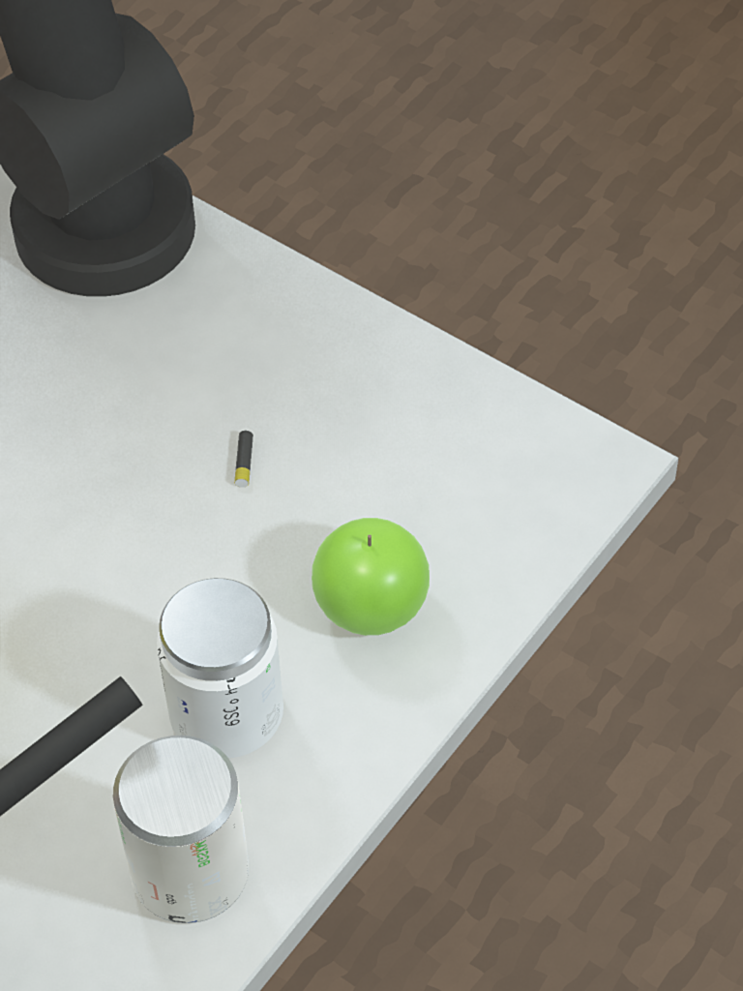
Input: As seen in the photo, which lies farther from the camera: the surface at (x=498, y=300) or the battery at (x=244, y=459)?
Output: surface at (x=498, y=300)
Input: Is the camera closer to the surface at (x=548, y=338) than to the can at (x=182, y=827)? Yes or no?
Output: no
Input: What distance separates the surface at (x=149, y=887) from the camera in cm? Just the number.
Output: 133
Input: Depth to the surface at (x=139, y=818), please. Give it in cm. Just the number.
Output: 128
